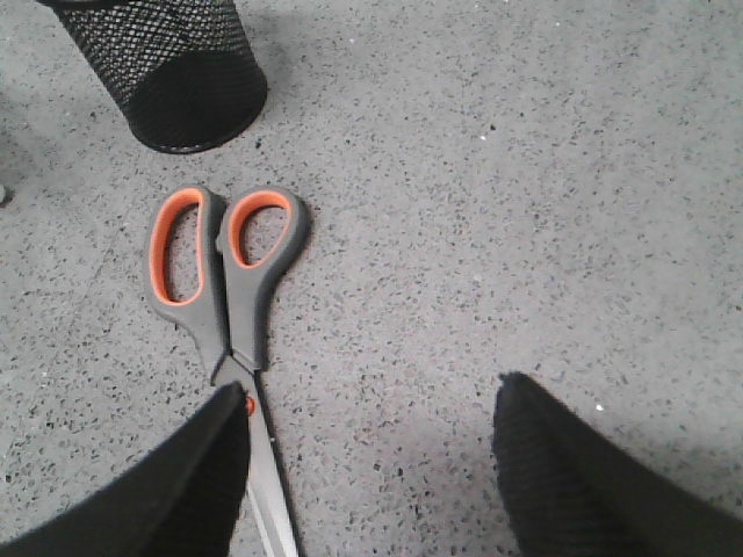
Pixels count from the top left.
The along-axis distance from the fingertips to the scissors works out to 131 mm.
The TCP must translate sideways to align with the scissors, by 65 mm left.
